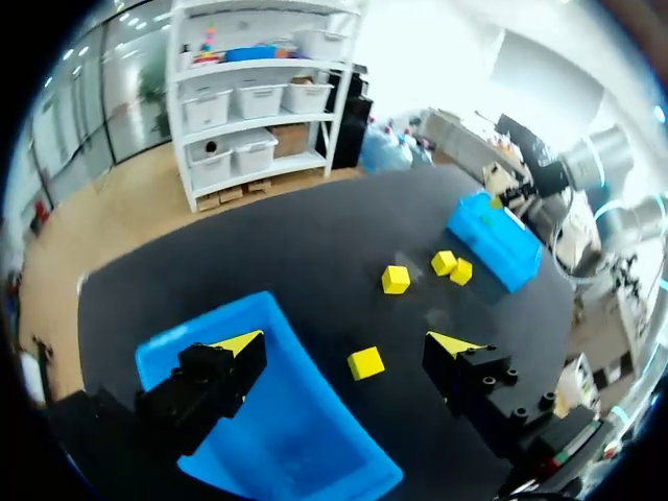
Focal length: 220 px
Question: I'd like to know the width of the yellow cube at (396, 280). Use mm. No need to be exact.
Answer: 39

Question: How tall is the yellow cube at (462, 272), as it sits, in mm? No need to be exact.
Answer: 31

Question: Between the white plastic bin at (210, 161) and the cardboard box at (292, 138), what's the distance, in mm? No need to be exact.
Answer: 648

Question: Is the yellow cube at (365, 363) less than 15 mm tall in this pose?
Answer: No.

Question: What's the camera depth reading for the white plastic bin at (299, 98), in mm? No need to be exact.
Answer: 1127

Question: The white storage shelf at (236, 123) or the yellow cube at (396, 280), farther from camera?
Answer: white storage shelf

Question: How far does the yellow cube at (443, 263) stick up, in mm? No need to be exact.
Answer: 30

